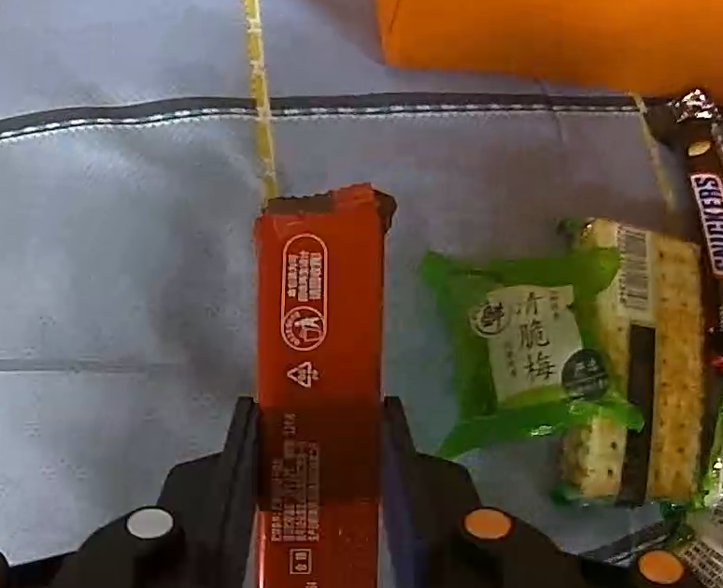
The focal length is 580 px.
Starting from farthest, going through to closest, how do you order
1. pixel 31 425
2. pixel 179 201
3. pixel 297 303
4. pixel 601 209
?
pixel 601 209 > pixel 179 201 > pixel 31 425 > pixel 297 303

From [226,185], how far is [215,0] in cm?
8.3

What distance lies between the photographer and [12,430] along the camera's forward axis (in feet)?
0.489

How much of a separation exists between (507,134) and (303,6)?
0.093 m

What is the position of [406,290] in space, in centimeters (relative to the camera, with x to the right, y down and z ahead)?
(1.4, -0.1, 18.1)

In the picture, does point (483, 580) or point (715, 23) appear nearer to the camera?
point (483, 580)

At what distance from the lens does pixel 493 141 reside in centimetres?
20.1

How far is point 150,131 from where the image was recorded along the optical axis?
0.593 ft

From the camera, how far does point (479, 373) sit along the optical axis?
155mm

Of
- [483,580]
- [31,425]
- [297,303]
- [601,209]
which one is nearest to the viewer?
[483,580]

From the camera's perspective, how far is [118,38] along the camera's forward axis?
18.8 cm

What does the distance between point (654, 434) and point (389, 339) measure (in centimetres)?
9.2

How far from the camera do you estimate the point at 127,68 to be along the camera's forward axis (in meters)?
0.186

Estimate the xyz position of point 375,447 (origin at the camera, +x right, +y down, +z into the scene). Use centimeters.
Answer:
(0.3, 2.8, 10.3)

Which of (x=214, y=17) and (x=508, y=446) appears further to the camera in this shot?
(x=214, y=17)

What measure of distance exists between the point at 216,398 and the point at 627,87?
0.204 metres

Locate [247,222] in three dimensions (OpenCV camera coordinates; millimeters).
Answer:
(-36, -23, 178)

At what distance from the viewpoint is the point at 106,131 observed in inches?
7.02

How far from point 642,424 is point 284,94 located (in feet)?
0.532

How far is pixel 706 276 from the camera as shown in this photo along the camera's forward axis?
0.181m

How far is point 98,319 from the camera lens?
163 mm

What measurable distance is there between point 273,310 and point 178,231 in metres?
0.083

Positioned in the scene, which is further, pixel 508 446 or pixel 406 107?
pixel 406 107
